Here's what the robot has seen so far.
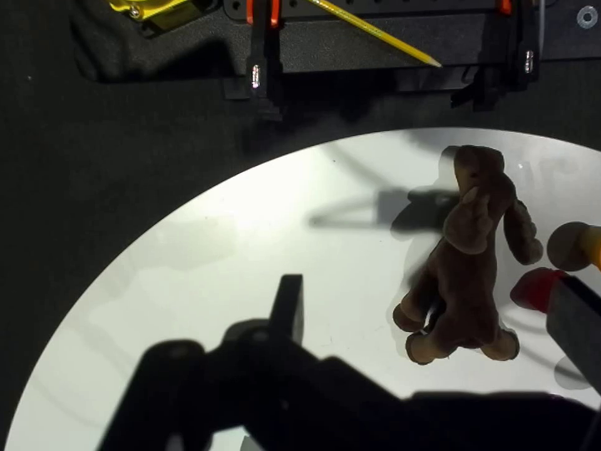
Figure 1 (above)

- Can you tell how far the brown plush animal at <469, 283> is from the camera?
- about 39.6 cm
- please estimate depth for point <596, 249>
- about 40.9 cm
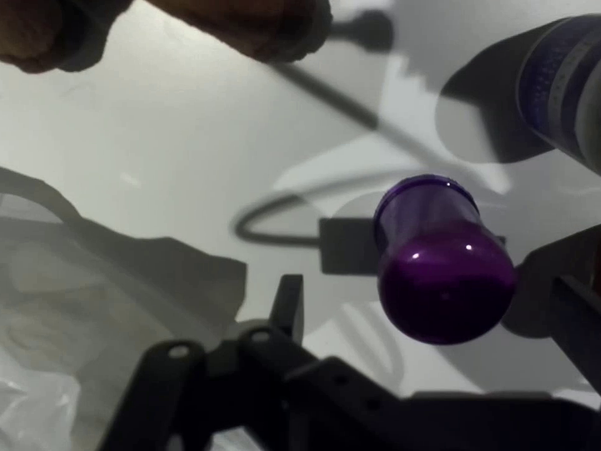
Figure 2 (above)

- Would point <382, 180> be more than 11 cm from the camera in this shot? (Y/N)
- Y
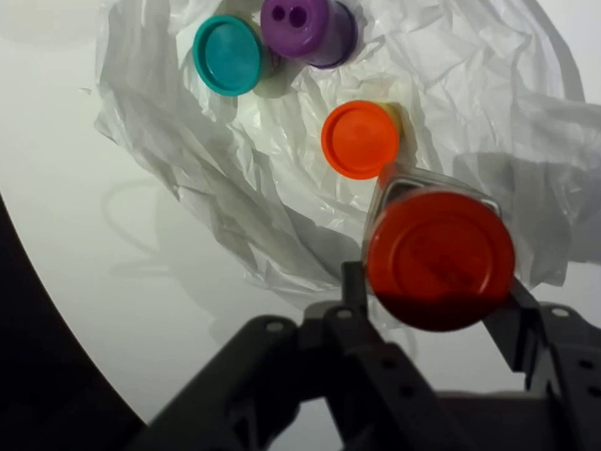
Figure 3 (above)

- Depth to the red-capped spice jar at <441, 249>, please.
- about 13.3 cm
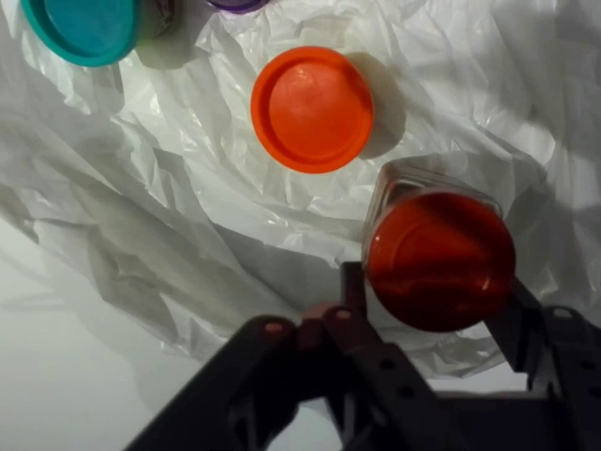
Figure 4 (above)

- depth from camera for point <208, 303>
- about 22.0 cm
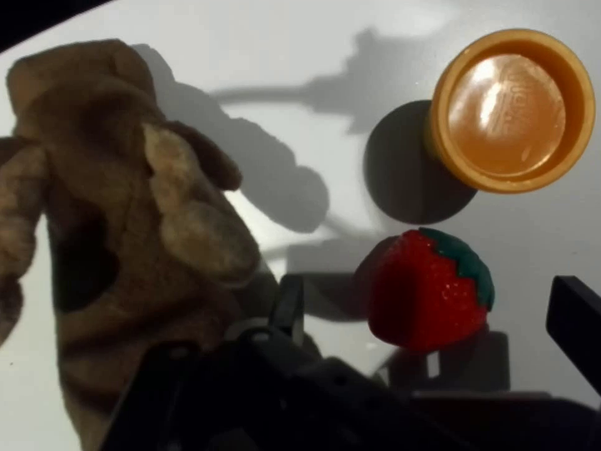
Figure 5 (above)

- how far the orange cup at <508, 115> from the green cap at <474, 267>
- about 5.4 cm
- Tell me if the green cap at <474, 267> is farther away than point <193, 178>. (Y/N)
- Y
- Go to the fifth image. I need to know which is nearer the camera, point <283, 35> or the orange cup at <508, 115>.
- the orange cup at <508, 115>
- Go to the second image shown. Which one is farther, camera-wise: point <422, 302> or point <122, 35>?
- point <122, 35>
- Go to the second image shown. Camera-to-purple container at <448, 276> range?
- about 13.1 cm
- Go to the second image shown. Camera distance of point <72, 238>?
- about 22.2 cm
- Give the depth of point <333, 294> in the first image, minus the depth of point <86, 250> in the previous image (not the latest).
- 26.7 cm
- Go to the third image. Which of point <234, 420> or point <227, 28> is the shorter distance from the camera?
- point <234, 420>
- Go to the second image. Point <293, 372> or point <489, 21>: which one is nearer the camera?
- point <293, 372>
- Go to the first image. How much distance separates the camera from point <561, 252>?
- about 45.3 cm
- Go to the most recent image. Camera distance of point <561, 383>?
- about 20.0 cm
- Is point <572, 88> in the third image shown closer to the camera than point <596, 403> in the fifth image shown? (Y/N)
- N
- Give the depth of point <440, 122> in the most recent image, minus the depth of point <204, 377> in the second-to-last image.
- 4.1 cm
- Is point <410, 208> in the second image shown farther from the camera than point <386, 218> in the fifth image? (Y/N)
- N
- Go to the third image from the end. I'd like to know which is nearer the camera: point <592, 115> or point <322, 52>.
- point <592, 115>
